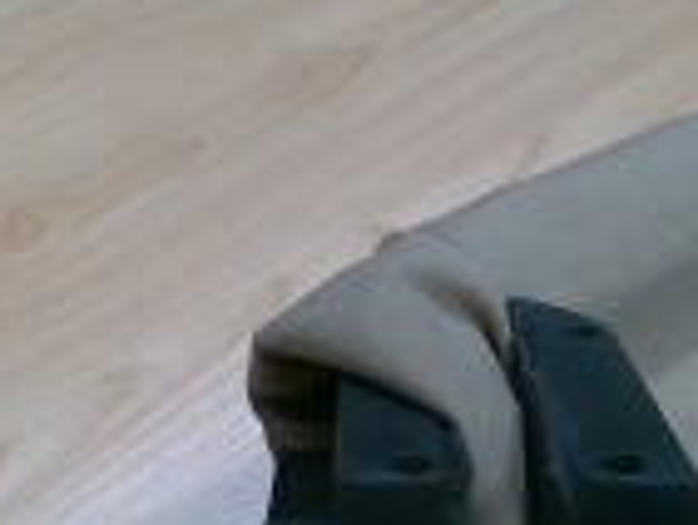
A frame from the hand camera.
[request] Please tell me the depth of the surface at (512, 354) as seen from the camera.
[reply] 10.3 cm
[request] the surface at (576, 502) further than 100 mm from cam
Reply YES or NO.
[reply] NO
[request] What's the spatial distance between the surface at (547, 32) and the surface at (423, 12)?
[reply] 4.2 cm
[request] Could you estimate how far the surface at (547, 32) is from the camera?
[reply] 36.4 cm
